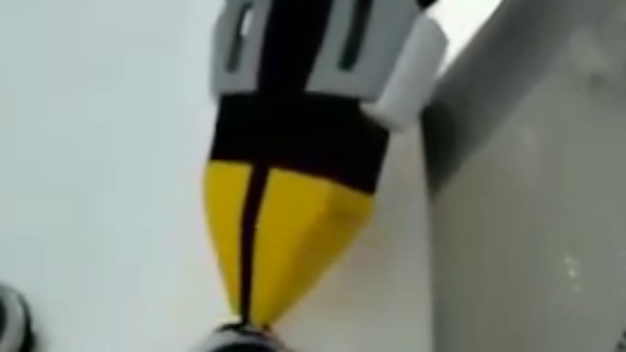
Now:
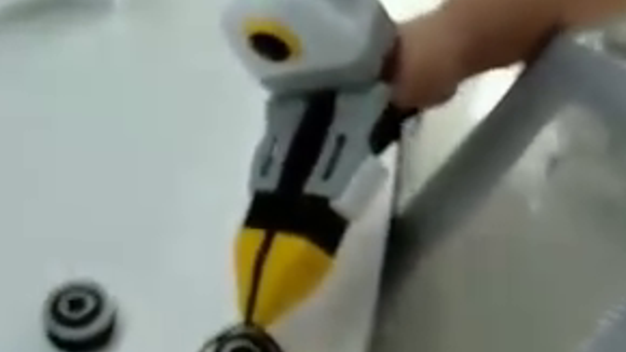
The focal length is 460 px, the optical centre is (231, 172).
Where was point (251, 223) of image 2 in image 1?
[222, 153]
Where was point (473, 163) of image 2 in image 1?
[534, 19]
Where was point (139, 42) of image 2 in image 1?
out of view
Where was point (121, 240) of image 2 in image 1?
[37, 200]
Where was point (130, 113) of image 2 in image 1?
[47, 24]
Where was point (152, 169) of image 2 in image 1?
[75, 88]
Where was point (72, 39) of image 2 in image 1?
out of view
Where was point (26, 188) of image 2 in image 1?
out of view
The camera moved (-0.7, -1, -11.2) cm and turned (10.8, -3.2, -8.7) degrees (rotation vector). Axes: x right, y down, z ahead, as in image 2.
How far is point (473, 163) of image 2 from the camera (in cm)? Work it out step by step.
Same point in image 1: (534, 19)
Lens distortion: too large to triangulate
Depth by eye ≈ 28.7 cm
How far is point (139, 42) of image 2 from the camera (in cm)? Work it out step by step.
Same point in image 1: out of view, so can't triangulate
Depth by eye ≈ 64.0 cm
